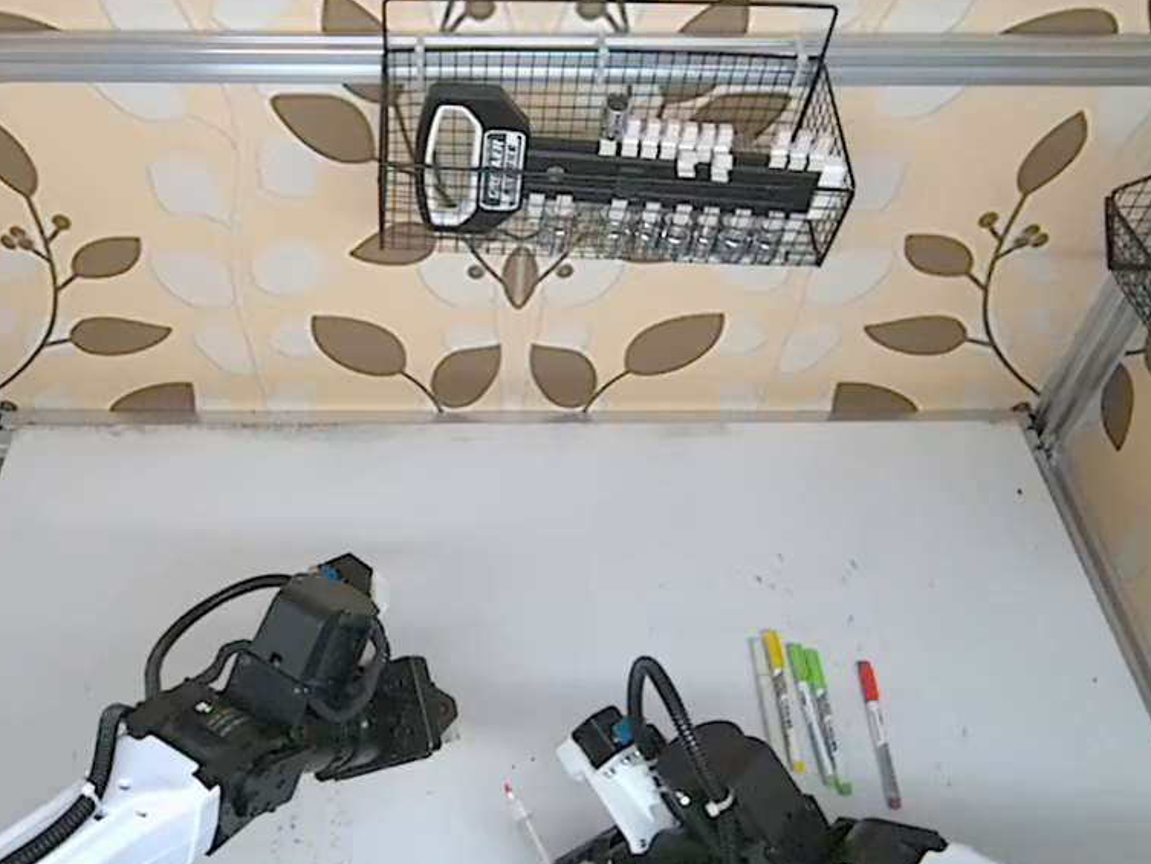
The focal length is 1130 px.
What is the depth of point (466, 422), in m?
1.28
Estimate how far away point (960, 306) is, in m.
1.15
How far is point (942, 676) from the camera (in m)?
1.02
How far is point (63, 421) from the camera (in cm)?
125.5
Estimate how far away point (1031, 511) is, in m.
1.16
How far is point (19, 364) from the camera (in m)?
1.25
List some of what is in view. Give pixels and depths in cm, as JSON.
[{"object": "red tipped white pen", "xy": [878, 722], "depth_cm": 98.3}]
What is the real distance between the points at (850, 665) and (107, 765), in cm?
72.2
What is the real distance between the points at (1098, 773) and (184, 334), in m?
0.96
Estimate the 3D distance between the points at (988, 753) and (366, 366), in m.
0.72
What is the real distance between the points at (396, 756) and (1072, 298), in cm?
87.3
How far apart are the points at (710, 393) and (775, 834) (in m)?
0.70
